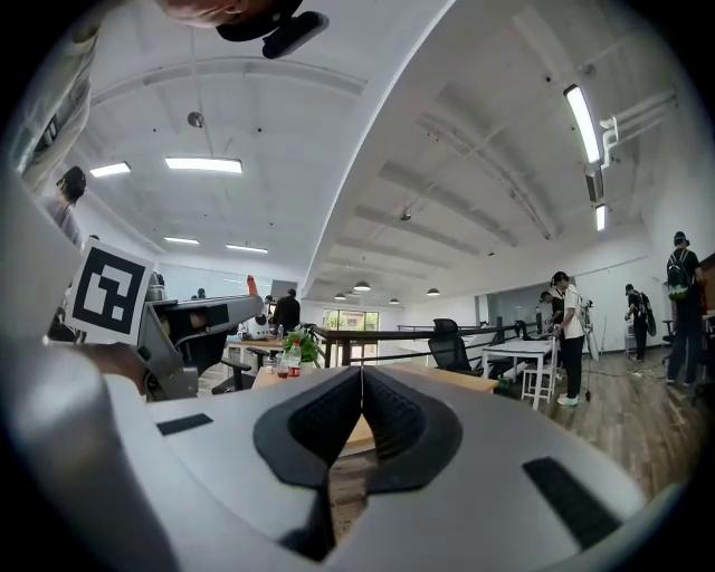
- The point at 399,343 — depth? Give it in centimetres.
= 855
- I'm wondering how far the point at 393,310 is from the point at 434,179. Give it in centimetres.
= 600
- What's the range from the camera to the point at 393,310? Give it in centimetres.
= 782
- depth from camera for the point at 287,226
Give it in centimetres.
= 456
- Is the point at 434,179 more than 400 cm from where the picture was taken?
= no
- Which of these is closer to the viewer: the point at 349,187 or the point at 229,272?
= point at 349,187
